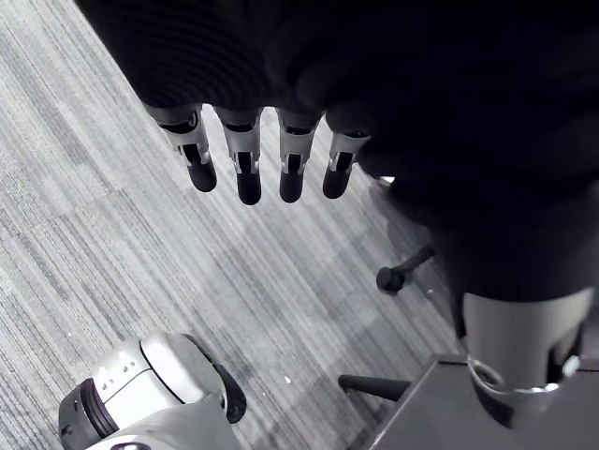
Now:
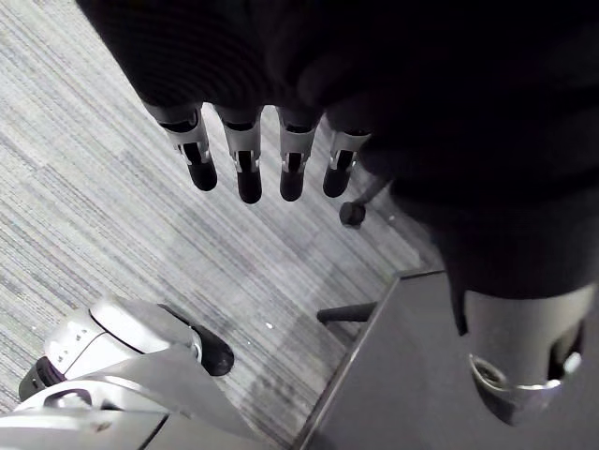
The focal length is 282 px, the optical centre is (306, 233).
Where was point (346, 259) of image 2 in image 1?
[378, 325]
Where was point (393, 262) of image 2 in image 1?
[426, 338]
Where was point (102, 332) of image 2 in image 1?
[147, 368]
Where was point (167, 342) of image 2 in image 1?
[201, 391]
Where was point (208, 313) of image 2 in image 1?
[230, 353]
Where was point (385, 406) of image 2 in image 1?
out of view
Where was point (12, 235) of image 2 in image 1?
[75, 245]
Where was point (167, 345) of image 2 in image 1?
[201, 395]
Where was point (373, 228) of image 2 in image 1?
[410, 298]
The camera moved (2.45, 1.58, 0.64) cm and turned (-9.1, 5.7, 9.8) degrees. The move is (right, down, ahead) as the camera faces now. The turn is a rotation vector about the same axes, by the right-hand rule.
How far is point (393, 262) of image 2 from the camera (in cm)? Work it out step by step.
In image 1: (426, 338)
Lens distortion: small
With the camera's turn undone = (426, 338) rotated by (9.1, -5.7, -9.8) degrees = (401, 269)
Shift in x = 401 - 393 = 8 px, too small to triangulate
Depth by eye ≈ 76.9 cm
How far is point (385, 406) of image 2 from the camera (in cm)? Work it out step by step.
In image 1: out of view, so can't triangulate
Depth by eye ≈ 29.6 cm
